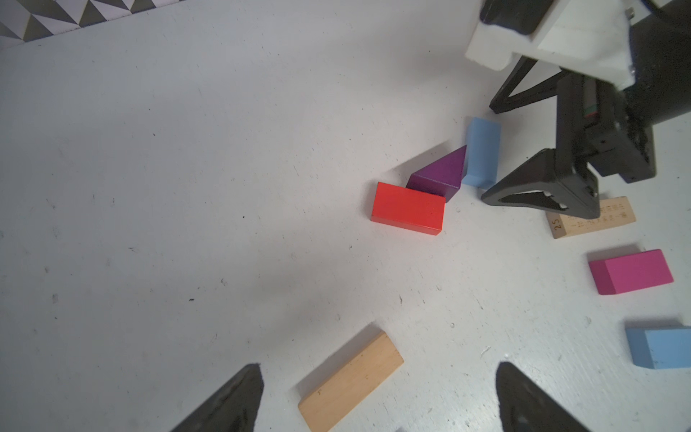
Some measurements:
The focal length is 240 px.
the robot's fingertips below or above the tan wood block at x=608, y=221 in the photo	below
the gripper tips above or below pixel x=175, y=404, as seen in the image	above
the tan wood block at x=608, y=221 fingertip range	27cm
